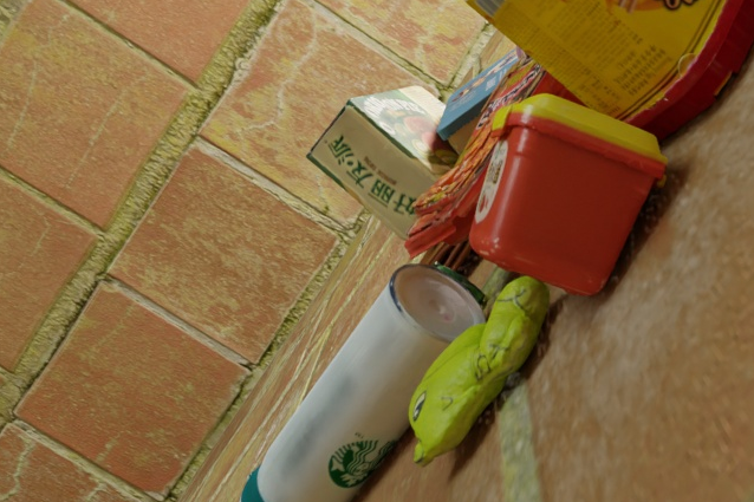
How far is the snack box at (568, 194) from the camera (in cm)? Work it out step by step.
Edges: (593, 109), (527, 276)
Physical size ≈ 8.4 cm
Size in the image = √((593 - 527)² + (276 - 109)²) = 180 px
Focal length ≈ 1080 px
Depth = focal length × physical size / size in the image = 1080 × 8.4 / 180 = 50.4 cm
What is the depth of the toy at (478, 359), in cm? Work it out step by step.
Edges: (549, 288), (413, 457)
Physical size ≈ 11.0 cm
Size in the image = √((549 - 413)² + (457 - 288)²) = 217 px
Depth = focal length × physical size / size in the image = 1080 × 11.0 / 217 = 54.7 cm
